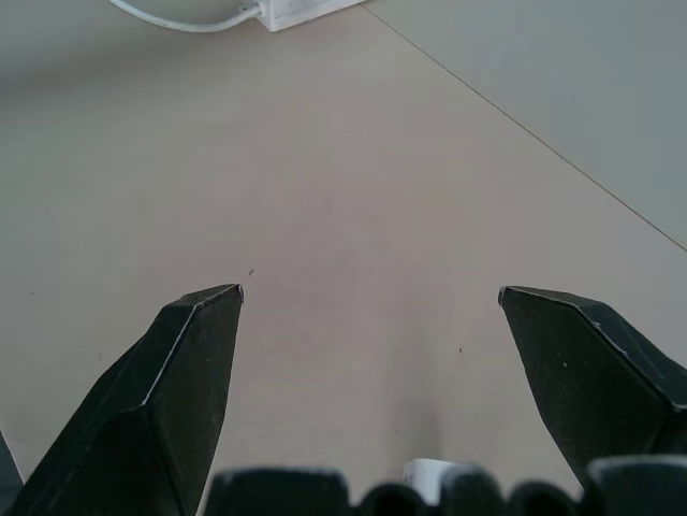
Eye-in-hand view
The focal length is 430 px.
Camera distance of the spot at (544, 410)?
8.3 cm.

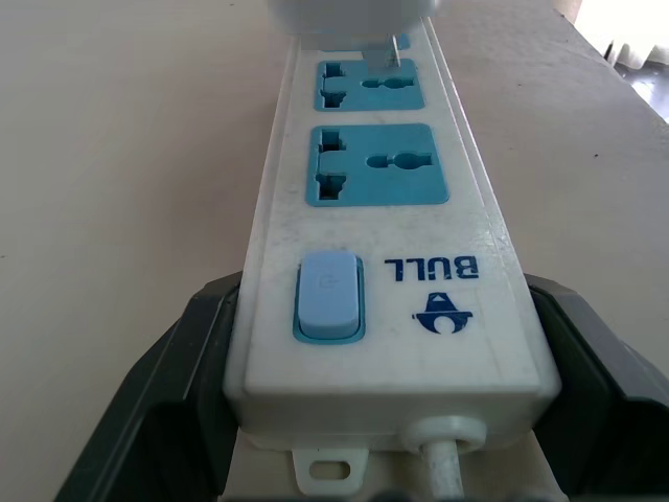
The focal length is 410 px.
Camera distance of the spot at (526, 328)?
7.1 cm.

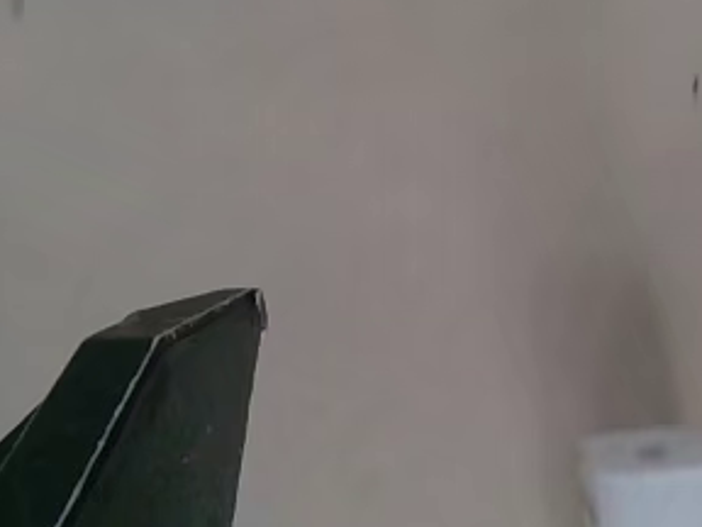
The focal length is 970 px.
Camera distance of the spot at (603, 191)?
16.1 cm.

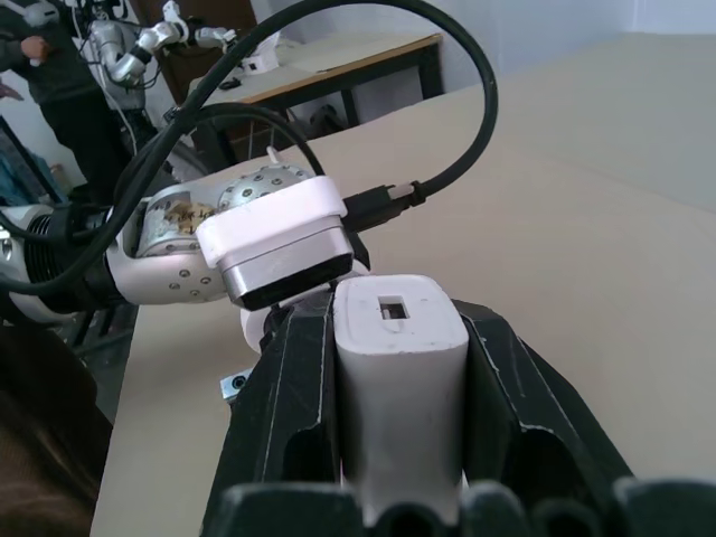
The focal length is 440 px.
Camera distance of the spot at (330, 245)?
14.4 cm.

